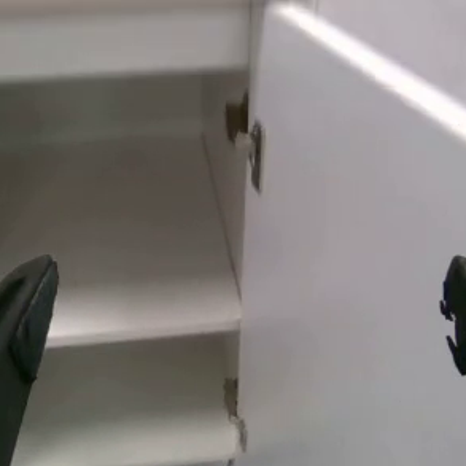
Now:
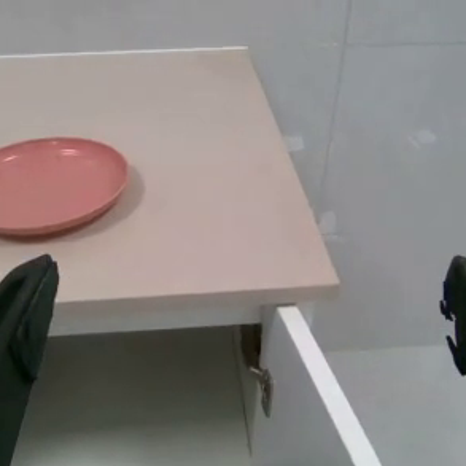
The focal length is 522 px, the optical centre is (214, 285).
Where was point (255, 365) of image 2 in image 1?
[243, 127]
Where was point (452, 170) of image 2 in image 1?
[444, 66]
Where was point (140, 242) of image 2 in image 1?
out of view
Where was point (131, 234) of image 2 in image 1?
out of view
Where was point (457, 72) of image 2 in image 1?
out of view
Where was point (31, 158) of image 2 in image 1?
out of view
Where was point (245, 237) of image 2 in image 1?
out of view
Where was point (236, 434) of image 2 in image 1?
[224, 285]
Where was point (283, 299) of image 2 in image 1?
out of view
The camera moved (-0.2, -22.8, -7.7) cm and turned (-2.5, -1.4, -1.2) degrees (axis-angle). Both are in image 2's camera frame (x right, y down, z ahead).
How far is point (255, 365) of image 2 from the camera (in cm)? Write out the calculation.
In image 1: (243, 127)
Lens distortion: small
Without the rotation = (243, 127) rotated by (2.5, 1.4, 1.2) degrees = (260, 102)
Parallax in y = 102 - 365 = -263 px
Pixels from centre = 102 - 285 = -183 px
Depth = (focal length * move down - pixels from centre * move ahead) / parallax = (522 * (-22.8) - (-183) * (-7.7)) / (-263) = (-11901.6 - 1409.1) / (-263) = -13310.7 / (-263) = 50.6 cm
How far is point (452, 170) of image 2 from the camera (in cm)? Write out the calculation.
In image 1: (444, 66)
Lens distortion: small
Without the rotation = (444, 66) rotated by (2.5, 1.4, 1.2) degrees = (469, 41)
Parallax in y = 41 - 170 = -129 px
Pixels from centre = 41 - 285 = -244 px
Depth = (focal length * move down - pixels from centre * move ahead) / parallax = (522 * (-22.8) - (-244) * (-7.7)) / (-129) = (-11901.6 - 1878.8) / (-129) = -13780.4 / (-129) = 106.8 cm
